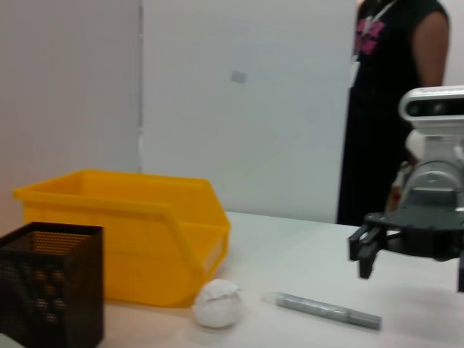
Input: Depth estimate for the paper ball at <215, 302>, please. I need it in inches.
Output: About 17.1 inches from the camera.
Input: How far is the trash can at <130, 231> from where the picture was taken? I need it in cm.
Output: Close to 46.5 centimetres.
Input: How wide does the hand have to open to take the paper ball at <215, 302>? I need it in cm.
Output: About 5.0 centimetres across.
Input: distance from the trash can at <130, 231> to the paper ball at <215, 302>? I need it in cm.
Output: The distance is about 11.5 centimetres.
